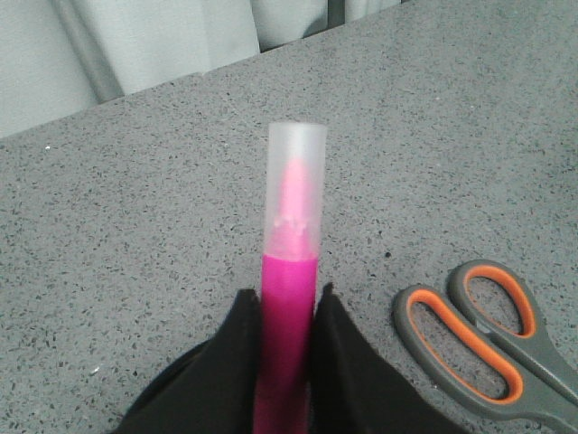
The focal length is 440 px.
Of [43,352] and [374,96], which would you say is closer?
[43,352]

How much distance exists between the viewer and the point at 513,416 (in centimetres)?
20.6

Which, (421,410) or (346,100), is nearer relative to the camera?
(421,410)

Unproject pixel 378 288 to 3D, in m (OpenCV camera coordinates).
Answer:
(0.050, 0.050, 0.249)

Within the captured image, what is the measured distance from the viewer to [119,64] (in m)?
0.345

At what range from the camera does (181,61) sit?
362 millimetres

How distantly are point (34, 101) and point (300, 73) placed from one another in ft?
0.671

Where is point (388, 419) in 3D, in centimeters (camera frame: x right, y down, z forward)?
(1.4, 3.1, 6.4)

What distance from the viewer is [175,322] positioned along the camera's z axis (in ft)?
0.763

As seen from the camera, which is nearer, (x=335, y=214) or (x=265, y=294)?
(x=265, y=294)

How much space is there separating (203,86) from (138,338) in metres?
0.215

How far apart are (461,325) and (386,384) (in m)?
0.169

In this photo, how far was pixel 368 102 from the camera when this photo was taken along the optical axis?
36.1cm

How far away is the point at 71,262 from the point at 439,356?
0.205 m

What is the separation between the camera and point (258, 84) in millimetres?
371

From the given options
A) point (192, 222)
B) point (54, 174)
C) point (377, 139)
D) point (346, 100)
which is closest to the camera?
point (192, 222)

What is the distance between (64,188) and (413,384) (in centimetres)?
23.8

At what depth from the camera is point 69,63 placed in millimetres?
325

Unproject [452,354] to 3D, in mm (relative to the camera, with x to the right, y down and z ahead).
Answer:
(82, 78, 226)

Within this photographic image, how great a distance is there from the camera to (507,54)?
41.1 cm

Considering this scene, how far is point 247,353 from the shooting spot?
0.083m

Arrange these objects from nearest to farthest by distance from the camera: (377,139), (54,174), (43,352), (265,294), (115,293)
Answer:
(265,294) < (43,352) < (115,293) < (54,174) < (377,139)
